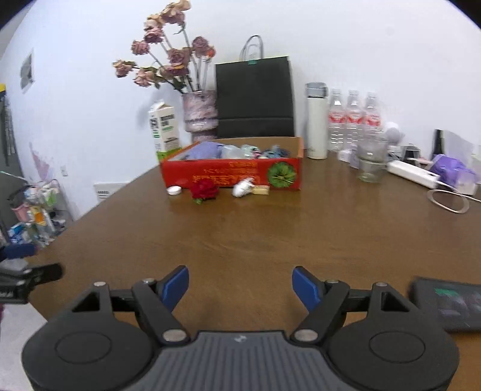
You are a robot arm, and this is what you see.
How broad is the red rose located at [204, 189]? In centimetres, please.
About 5.7 centimetres

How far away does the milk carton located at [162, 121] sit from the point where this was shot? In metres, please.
About 0.665 metres

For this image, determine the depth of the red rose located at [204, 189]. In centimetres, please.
About 44.7 centimetres

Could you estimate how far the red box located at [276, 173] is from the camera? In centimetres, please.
About 44.4 centimetres

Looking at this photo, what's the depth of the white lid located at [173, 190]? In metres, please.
About 0.498 metres

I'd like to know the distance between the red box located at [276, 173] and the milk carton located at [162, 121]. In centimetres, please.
About 46.1 centimetres

